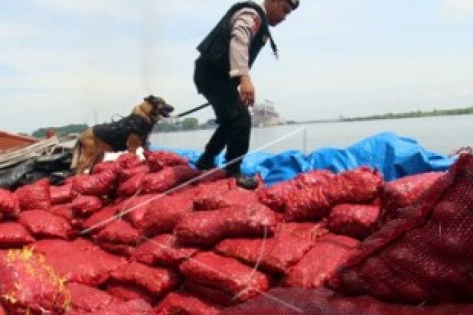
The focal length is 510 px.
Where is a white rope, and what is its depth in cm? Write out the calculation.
Position in the image: (188, 182)
Edge pixels: (80, 233), (305, 127)
Apparent span = sqrt((305 - 80)^2 + (233 - 127)^2) = 249 px
Actual span: about 178.3 cm
Distance from the camera = focal length * actual span / apparent span = 510 * 178.3 / 249 = 365.2 cm
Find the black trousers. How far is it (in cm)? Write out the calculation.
Position in the image: (224, 115)
Edge pixels: (200, 59), (238, 171)
Apparent span = sqrt((238 - 200)^2 + (171 - 59)^2) = 118 px
Actual span: about 94.5 cm
Distance from the camera = focal length * actual span / apparent span = 510 * 94.5 / 118 = 408.4 cm
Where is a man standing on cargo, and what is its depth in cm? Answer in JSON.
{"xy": [234, 73], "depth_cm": 364.7}
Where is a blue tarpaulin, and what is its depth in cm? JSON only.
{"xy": [365, 154], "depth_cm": 451.0}
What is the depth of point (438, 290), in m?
1.86
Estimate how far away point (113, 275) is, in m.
3.16
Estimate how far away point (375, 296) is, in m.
1.99
